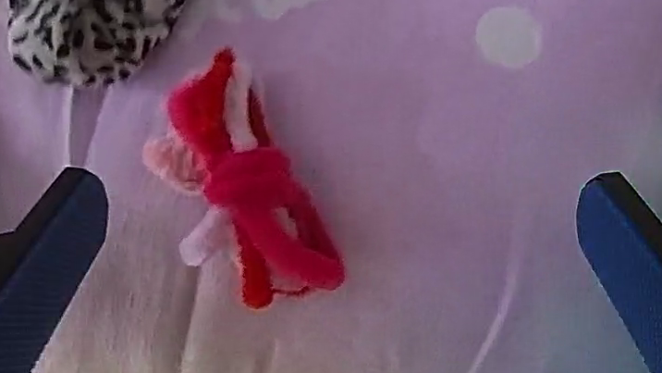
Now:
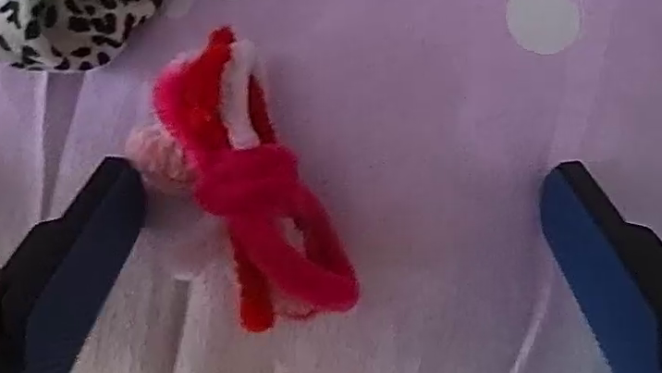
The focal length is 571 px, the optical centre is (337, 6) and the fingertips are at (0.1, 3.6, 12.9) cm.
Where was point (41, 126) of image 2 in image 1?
[67, 133]
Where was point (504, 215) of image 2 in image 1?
[473, 209]
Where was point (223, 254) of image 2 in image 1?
[228, 241]
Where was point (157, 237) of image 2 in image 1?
[171, 228]
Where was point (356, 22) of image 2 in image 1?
[343, 43]
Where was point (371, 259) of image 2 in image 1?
[354, 245]
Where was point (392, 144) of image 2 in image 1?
[373, 147]
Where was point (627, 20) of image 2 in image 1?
[585, 38]
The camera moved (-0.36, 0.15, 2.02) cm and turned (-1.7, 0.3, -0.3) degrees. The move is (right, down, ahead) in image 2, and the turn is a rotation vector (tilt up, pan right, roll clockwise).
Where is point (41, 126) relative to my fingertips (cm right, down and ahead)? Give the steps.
Match in image 1: (67, 133)
Lens distortion: too large to triangulate
Depth: about 12.5 cm
Right of the camera: about -7.3 cm
Down from the camera: about 3.0 cm
Offset = (right, down, depth) - fingertips = (-7.3, 3.0, 12.5) - (0.1, 3.6, 12.9) = (-7.4, -0.6, -0.4) cm
Between the fingers? no
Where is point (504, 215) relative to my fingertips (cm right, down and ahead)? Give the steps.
Match in image 1: (473, 209)
Lens distortion: too large to triangulate
Depth: about 11.4 cm
Right of the camera: about 3.6 cm
Down from the camera: about 4.5 cm
Offset = (right, down, depth) - fingertips = (3.6, 4.5, 11.4) - (0.1, 3.6, 12.9) = (3.5, 0.9, -1.5) cm
Between the fingers? maybe
